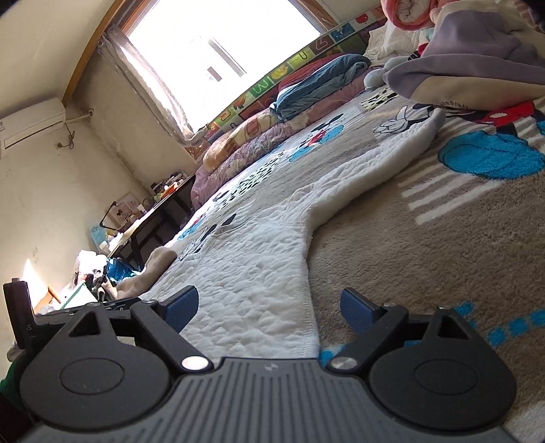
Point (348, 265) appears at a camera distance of 20 cm.
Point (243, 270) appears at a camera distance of 29 cm.
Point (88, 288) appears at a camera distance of 125 cm.
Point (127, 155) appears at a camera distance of 223 cm.
